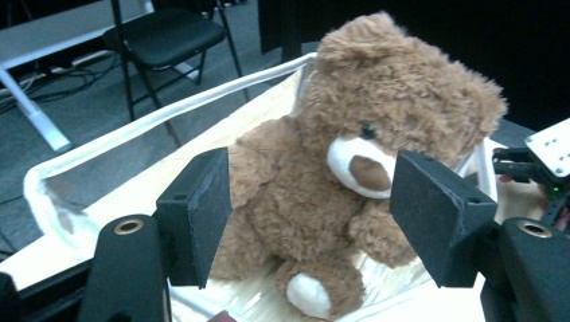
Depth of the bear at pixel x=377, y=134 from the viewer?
0.195m
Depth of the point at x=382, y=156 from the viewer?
0.199m
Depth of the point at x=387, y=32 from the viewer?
0.198m
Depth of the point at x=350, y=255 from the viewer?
0.279m
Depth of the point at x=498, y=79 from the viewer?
1.158m
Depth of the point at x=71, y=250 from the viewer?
0.158m
